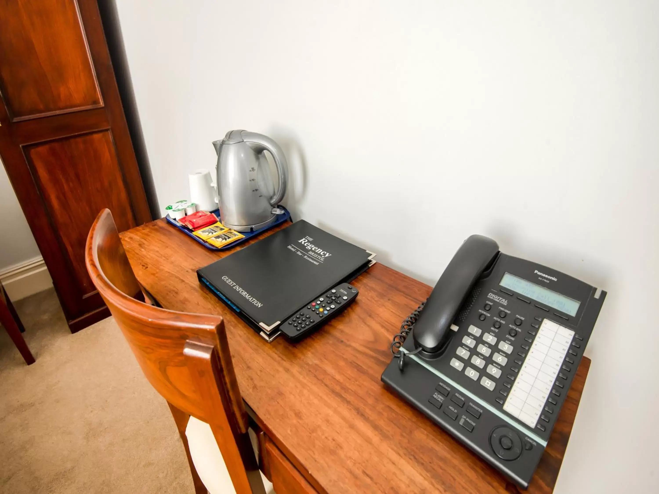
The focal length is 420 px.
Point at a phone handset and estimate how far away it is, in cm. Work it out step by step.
Location: (451, 293)
Edges: (418, 349), (484, 237)
Span in the image = √((484 − 418)² + (349 − 237)²) = 130 px
Physical span ≈ 15.9 cm
Distance from the camera = focal length × physical span / span in the image = 420 × 15.9 / 130 = 51.4 cm
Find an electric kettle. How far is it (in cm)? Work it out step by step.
Location: (248, 180)
Edges: (247, 131), (251, 230)
Span in the image = √((251 − 247)² + (230 − 131)²) = 99 px
Physical span ≈ 18.5 cm
Distance from the camera = focal length × physical span / span in the image = 420 × 18.5 / 99 = 78.5 cm
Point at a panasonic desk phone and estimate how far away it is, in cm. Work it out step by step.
Location: (496, 353)
Edges: (474, 450), (516, 258)
Span in the image = √((516 − 474)² + (450 − 258)²) = 197 px
Physical span ≈ 22.8 cm
Distance from the camera = focal length × physical span / span in the image = 420 × 22.8 / 197 = 48.6 cm
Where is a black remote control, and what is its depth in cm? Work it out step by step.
Location: (319, 311)
Edges: (284, 334), (354, 287)
Span in the image = √((354 − 284)² + (334 − 287)²) = 84 px
Physical span ≈ 12.1 cm
Distance from the camera = focal length × physical span / span in the image = 420 × 12.1 / 84 = 60.5 cm
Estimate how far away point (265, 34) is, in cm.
76.5
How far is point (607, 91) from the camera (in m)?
0.475
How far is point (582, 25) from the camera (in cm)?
47.0
